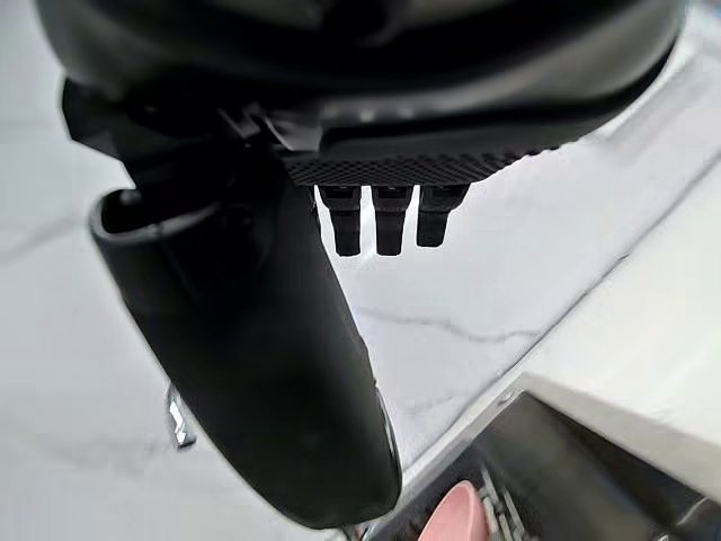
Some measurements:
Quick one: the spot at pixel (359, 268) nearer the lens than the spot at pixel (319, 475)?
No
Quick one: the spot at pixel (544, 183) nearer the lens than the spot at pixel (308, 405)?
No
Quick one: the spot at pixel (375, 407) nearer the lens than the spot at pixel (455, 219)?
Yes
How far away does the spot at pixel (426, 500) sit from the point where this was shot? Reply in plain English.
Roughly 15.9 inches.
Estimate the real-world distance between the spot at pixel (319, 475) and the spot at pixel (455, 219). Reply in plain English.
Looks like 22.4 inches.
